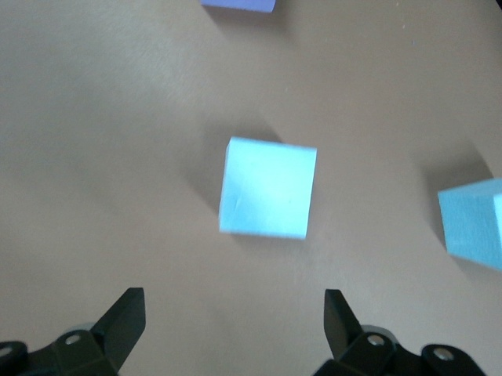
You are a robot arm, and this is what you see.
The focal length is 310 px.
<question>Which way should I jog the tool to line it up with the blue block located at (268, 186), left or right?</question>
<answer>right</answer>
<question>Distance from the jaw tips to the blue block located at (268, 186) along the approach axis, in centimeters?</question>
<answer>about 4.7 centimeters</answer>
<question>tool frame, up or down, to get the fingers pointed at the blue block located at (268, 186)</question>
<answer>up</answer>
